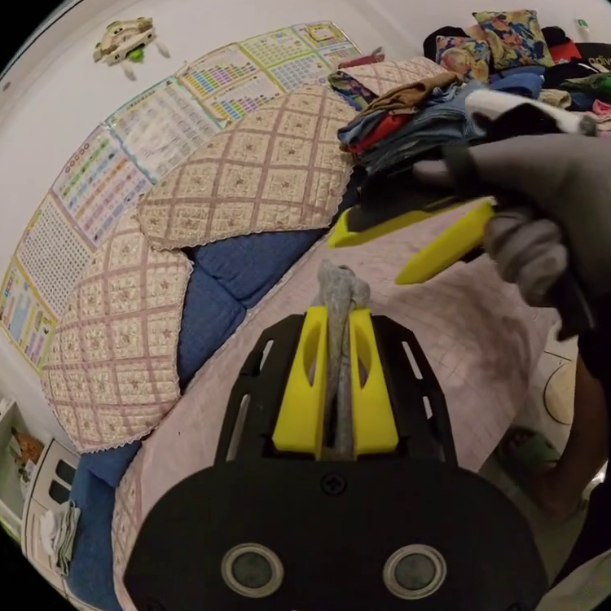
Let me know the depth of point (179, 355).
A) 18.7 inches
B) 28.7 inches
B)
Please report how much more distance separates the camera from point (395, 267) than from point (257, 428).
A) 14.0 inches
B) 4.0 inches
C) 9.2 inches
D) 6.0 inches
A)
Find the real distance, not the image one, between point (257, 428) and point (179, 355).
A) 133.6 inches
B) 31.4 inches
C) 64.8 inches
B)
what is distance of point (368, 156) to the camera
A) 14.5 inches
B) 25.5 inches
B)
Seen from the camera, which is farther off, point (164, 468) or point (167, 305)?
A) point (164, 468)
B) point (167, 305)
B)
Camera distance of point (404, 406)?
A) 5.2 inches
B) 10.1 inches
C) 2.6 inches
C)
